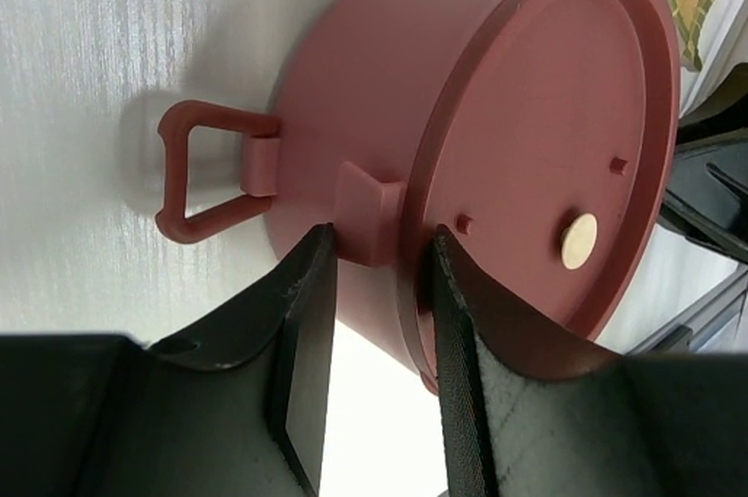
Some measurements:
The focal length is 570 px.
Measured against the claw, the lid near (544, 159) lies right.
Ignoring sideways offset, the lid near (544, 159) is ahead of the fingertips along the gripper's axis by 4 cm.
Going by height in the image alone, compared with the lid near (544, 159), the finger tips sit lower.
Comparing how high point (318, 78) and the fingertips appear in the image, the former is higher.
